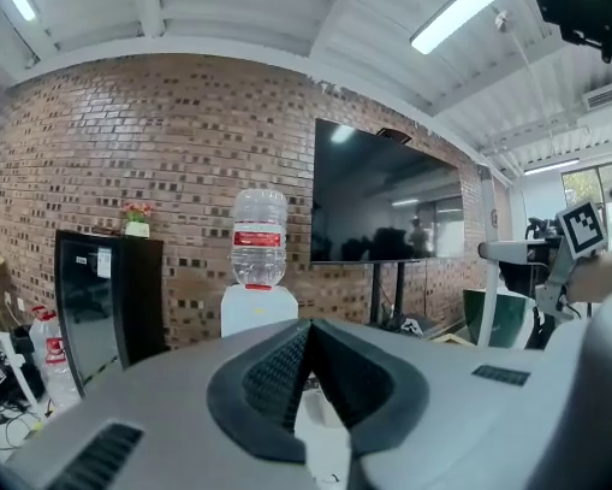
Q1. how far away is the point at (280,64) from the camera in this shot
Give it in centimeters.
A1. 111.1

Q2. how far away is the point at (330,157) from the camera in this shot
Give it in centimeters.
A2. 82.6

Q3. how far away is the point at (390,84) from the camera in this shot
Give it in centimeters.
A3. 159.7

